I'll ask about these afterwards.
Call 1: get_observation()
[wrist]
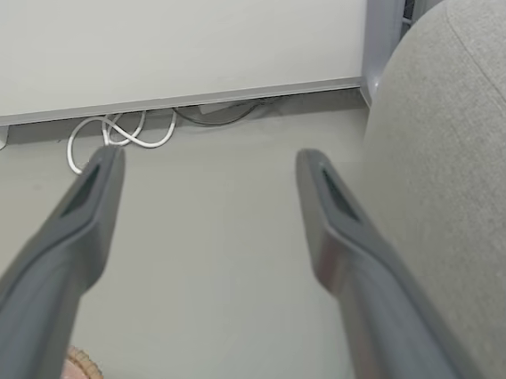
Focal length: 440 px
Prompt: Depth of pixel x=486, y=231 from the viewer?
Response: 231 mm.

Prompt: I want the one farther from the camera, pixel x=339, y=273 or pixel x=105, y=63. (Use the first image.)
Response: Pixel x=105, y=63.

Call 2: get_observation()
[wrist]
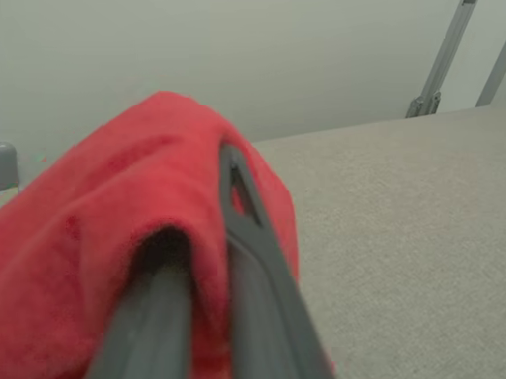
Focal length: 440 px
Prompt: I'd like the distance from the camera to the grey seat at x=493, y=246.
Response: 424 mm.

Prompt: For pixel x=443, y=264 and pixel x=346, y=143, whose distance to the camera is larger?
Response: Pixel x=346, y=143.

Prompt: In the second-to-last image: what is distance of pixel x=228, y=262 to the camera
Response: 587 mm.

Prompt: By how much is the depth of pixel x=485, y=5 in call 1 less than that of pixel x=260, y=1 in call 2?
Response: 418 mm.

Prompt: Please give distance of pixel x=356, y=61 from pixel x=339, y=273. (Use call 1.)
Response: 657 mm.

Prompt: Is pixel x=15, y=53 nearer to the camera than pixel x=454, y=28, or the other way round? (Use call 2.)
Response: Pixel x=15, y=53.

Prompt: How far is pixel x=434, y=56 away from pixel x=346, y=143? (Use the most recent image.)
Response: 729 mm.

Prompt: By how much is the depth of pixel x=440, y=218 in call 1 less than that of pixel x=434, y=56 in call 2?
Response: 867 mm.

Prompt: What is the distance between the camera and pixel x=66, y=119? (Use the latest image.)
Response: 663 mm.

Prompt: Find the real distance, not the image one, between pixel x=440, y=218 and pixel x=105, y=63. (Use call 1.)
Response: 556 mm.

